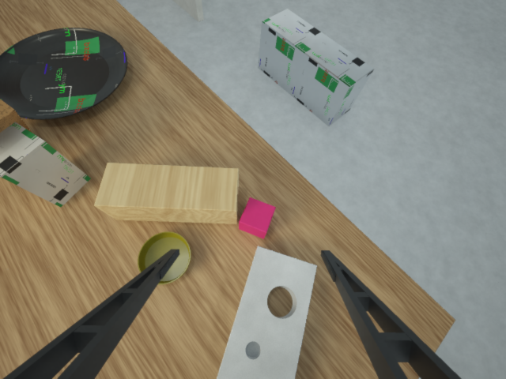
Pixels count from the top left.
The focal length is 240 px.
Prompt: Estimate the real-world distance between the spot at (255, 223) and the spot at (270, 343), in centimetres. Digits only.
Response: 11.7

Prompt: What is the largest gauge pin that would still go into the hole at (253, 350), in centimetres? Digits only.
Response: 1.5

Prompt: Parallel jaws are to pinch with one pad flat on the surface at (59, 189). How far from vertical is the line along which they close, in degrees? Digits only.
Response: 90

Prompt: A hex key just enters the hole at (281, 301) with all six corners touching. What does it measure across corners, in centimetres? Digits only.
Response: 3.1

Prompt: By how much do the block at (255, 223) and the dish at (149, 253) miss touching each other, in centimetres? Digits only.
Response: 6.0

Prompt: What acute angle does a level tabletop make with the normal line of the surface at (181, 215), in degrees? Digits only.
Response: 0

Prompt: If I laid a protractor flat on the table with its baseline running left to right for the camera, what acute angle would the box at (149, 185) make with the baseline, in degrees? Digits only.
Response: 1

